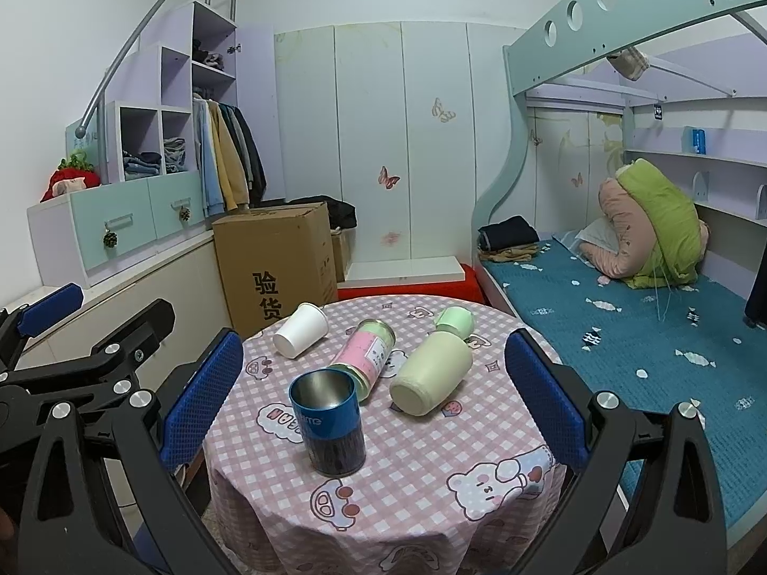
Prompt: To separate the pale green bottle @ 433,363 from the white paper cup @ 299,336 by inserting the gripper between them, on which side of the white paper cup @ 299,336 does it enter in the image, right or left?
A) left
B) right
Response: B

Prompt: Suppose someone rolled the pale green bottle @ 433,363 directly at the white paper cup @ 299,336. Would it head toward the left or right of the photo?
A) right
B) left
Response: B

